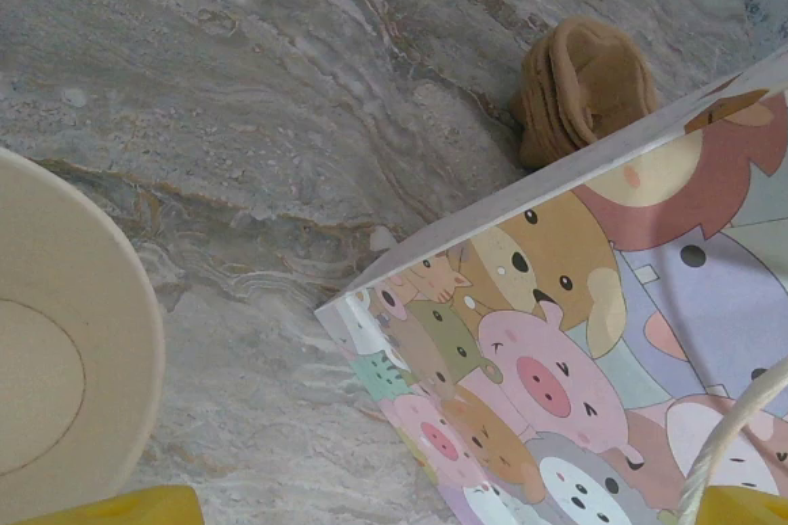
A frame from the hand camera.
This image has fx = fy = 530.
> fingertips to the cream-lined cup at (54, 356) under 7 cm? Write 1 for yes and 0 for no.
0
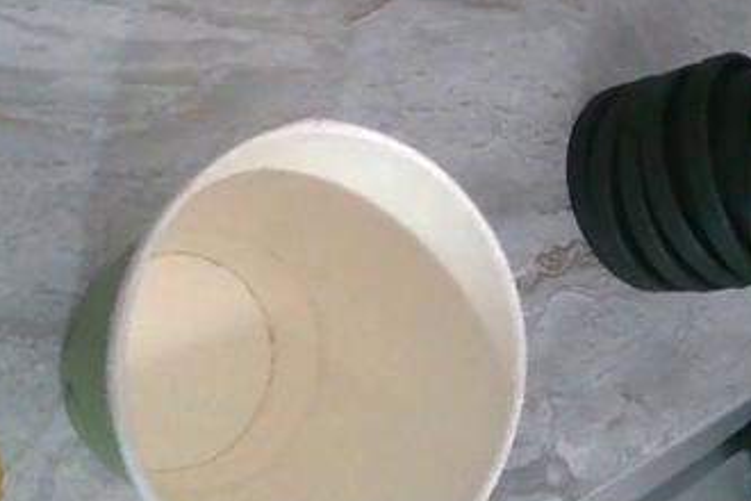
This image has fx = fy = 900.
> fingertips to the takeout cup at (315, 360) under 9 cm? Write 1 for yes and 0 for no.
0
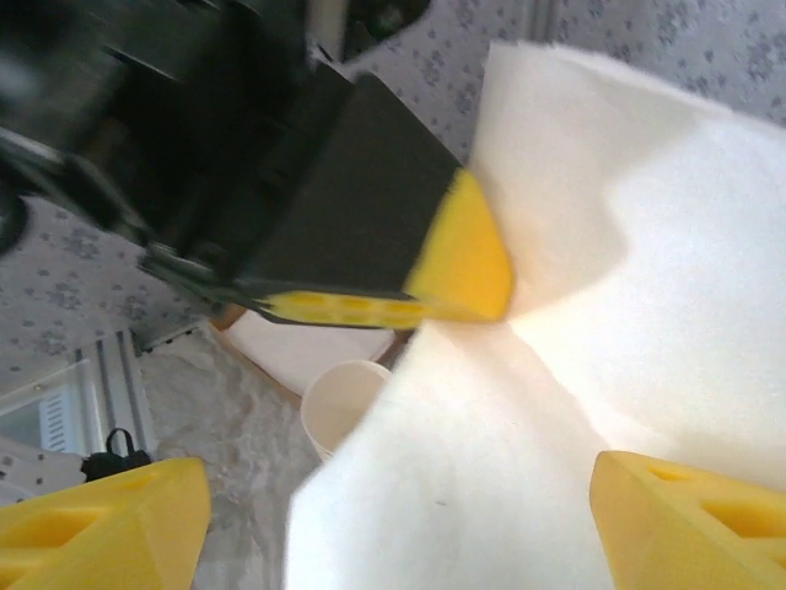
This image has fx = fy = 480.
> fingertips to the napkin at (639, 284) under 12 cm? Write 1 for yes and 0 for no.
1
